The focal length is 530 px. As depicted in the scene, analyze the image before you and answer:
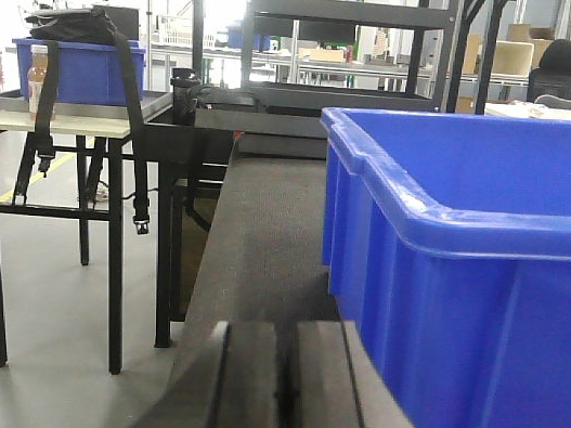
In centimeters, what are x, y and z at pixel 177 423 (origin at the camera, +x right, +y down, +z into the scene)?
(-1.5, 2.9, 7.6)

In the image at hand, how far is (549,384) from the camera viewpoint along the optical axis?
0.263 metres

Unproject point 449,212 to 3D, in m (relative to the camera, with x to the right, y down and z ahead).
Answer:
(0.068, 0.000, 0.226)

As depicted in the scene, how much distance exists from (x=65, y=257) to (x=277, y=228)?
208.3 centimetres

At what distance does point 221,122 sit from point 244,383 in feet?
3.280

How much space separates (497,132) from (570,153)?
0.243ft

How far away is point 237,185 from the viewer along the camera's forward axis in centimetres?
88.1

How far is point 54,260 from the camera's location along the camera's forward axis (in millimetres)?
2477

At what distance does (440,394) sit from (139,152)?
1269 millimetres

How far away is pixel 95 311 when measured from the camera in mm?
2054

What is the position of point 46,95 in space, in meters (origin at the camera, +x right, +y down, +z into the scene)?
(-0.633, -0.312, 1.406)

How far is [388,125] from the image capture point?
21.32 inches

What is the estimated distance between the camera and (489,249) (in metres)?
0.221

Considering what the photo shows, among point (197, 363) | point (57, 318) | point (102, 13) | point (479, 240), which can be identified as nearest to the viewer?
point (197, 363)

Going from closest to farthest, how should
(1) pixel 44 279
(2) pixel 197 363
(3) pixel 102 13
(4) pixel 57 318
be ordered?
(2) pixel 197 363 → (3) pixel 102 13 → (4) pixel 57 318 → (1) pixel 44 279

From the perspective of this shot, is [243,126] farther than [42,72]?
No

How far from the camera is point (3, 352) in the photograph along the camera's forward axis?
1.722 metres

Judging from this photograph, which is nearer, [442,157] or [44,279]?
[442,157]

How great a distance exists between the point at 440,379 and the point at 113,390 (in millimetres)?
1544

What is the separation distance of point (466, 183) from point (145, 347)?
60.07 inches

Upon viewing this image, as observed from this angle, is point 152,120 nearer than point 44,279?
Yes

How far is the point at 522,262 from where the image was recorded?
23.1 cm

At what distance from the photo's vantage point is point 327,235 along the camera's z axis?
1.815ft
